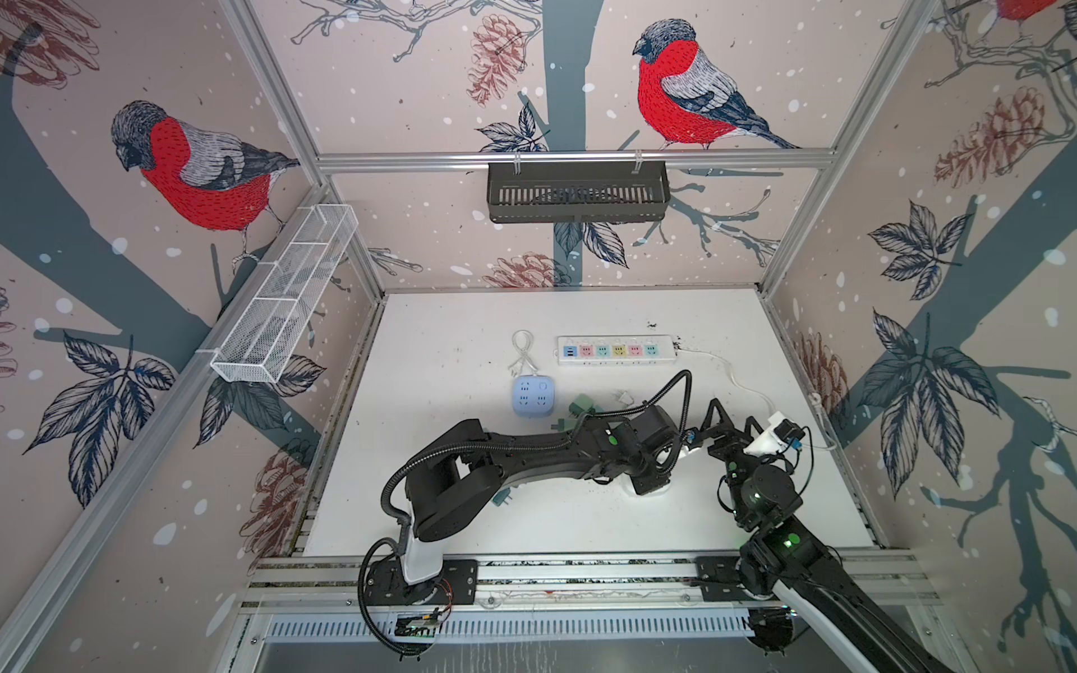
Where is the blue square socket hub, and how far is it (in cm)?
(533, 395), 97.5 cm
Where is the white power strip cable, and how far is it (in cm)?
(742, 388), 101.0 cm
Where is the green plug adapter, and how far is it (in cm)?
(583, 402), 97.9 cm
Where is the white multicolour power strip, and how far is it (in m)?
(571, 350), 1.063 m
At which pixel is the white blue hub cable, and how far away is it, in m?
(522, 339), 1.113 m
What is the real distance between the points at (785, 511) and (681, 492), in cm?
29.7
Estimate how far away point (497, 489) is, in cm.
45.2
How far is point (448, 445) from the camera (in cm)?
48.9
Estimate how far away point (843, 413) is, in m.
0.953
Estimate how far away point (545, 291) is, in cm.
128.8
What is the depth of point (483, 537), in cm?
81.7
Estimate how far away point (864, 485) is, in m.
0.893
